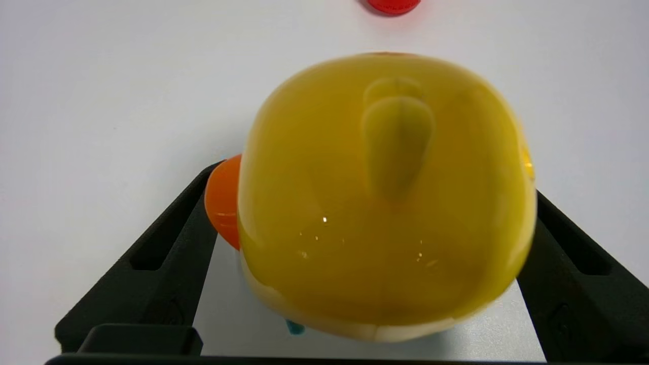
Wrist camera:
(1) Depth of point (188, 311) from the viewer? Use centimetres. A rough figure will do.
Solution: Looks like 8 cm.
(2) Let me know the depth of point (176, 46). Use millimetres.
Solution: That's 208 mm.
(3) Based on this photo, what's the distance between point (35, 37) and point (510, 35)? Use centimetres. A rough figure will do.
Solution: ~31 cm
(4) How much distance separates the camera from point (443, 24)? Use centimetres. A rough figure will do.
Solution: 20 cm, roughly.
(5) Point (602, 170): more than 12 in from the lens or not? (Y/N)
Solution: N.
